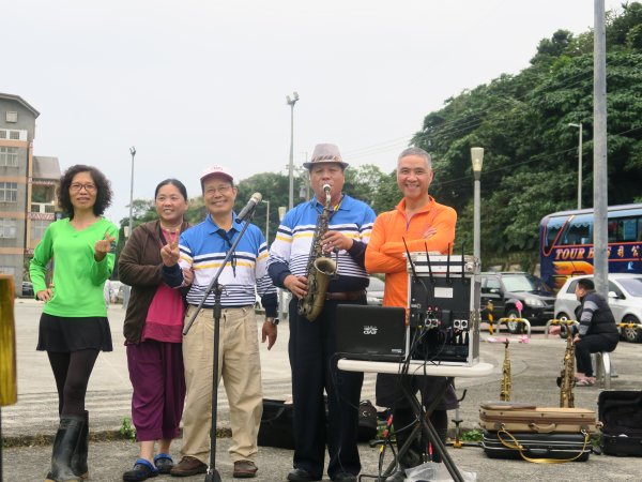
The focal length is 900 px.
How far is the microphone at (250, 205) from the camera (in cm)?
561.7
